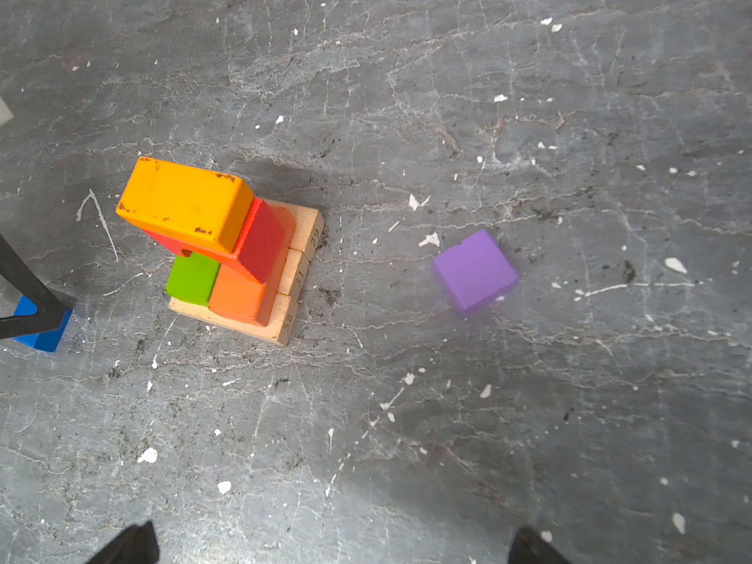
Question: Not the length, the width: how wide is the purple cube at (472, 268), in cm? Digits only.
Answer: 3

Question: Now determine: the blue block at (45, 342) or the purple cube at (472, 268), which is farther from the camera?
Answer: blue block

